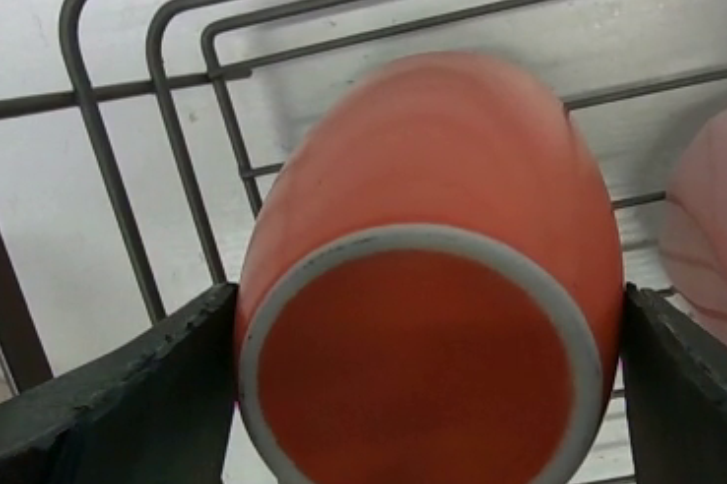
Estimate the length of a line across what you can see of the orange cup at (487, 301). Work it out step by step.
True span ≈ 6.3 cm
Edges: (243, 278), (620, 314)
Span in the image = √((620 − 243)² + (314 − 278)²) = 379 px
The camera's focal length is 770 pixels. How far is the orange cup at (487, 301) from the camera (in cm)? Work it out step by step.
Distance from the camera = focal length × true span ÷ span in the image = 770 × 6.3 ÷ 379 = 12.8 cm
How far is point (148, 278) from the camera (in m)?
0.173
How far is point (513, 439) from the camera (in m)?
0.124
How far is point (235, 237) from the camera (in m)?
0.250
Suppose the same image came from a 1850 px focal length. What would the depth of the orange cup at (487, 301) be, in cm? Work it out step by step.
Distance from the camera = focal length × true span ÷ span in the image = 1850 × 6.3 ÷ 379 = 30.8 cm
